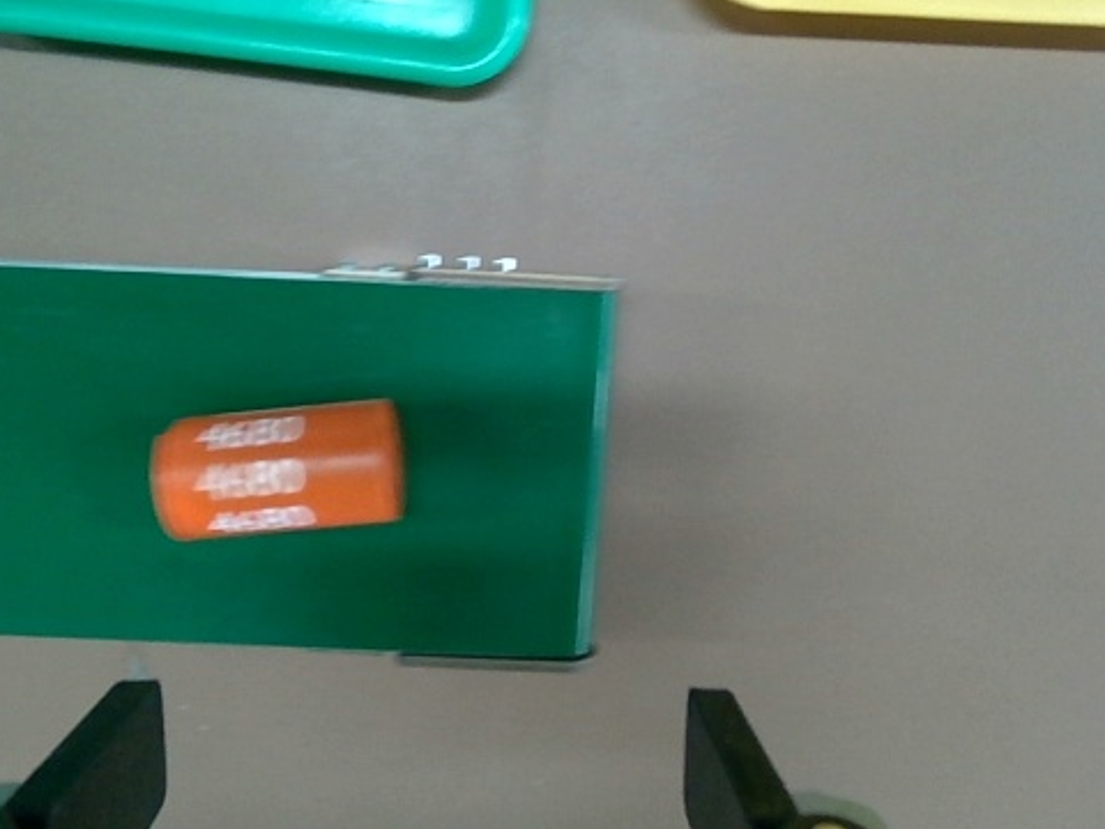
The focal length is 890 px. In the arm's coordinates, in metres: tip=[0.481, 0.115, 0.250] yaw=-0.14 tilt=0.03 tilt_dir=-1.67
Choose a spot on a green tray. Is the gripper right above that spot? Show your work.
Green tray: pixel (12, 392)
Where the gripper would land: (458, 470)
Offset right in the image ≈ -0.170 m
Offset up in the image ≈ 0.035 m
Image right, in the arm's axes = (cos(yaw), sin(yaw)) = (cos(-0.14), sin(-0.14)) = (0.990, -0.140)
Image up, in the arm's axes = (-sin(yaw), cos(yaw)) = (0.140, 0.990)
Move = offset right * image right + offset up * image up = -0.170 * (0.990, -0.140) + 0.035 * (0.140, 0.990) = (-0.163, 0.058) m
Target = tip + move = (0.481, 0.115) + (-0.163, 0.058) = (0.318, 0.173) m
Distance to move = sqrt((-0.163)^2 + 0.058^2) = 0.173 m
Lined up (within 0.02 m)? 0.173 >= 0.02, so no
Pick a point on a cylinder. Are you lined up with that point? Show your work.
Cylinder: pixel (309, 464)
Where the gripper would land: (458, 470)
Offset right in the image ≈ -0.049 m
Offset up in the image ≈ 0.014 m
Image right, in the arm's axes = (cos(yaw), sin(yaw)) = (cos(-0.14), sin(-0.14)) = (0.990, -0.140)
Image up, in the arm's axes = (-sin(yaw), cos(yaw)) = (0.140, 0.990)
Move = offset right * image right + offset up * image up = -0.049 * (0.990, -0.140) + 0.014 * (0.140, 0.990) = (-0.047, 0.021) m
Target = tip + move = (0.481, 0.115) + (-0.047, 0.021) = (0.434, 0.136) m
Distance to move = sqrt((-0.047)^2 + 0.021^2) = 0.051 m
Lined up (within 0.02 m)? 0.051 >= 0.02, so no
